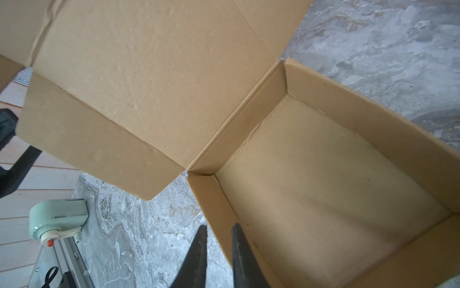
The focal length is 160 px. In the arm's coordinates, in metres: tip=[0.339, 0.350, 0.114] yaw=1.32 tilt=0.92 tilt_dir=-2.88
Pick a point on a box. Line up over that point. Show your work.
Box: pixel (163, 88)
Going straight down, the gripper lands at: (270, 217)
Offset right in the picture ≈ -0.046 m
Offset up in the picture ≈ 0.100 m
Picture right, in the arm's axes = (cos(yaw), sin(yaw)) = (cos(1.32), sin(1.32)) = (0.248, 0.969)
Picture up, in the arm's axes = (-sin(yaw), cos(yaw)) = (-0.969, 0.248)
Move = offset right × picture right + offset up × picture up = -0.046 × (0.248, 0.969) + 0.100 × (-0.969, 0.248) = (-0.108, -0.020) m
Goal = tip + move = (0.339, 0.350) + (-0.108, -0.020) = (0.231, 0.330) m
Length of the move = √((-0.108)² + (-0.020)²) = 0.110 m
Already lined up (within 0.02 m)? 0.110 ≥ 0.02, so no
